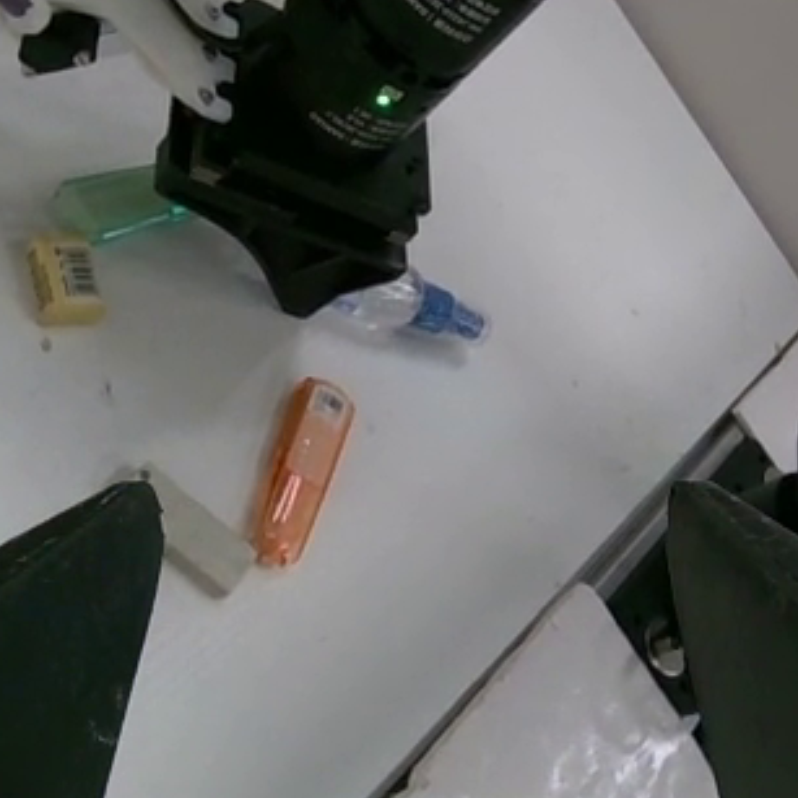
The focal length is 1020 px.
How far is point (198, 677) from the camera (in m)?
0.36
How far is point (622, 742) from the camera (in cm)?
47.2
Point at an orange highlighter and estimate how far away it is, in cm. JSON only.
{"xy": [321, 409], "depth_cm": 42.5}
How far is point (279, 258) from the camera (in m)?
0.40
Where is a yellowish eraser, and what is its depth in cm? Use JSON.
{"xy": [61, 258], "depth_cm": 37.7}
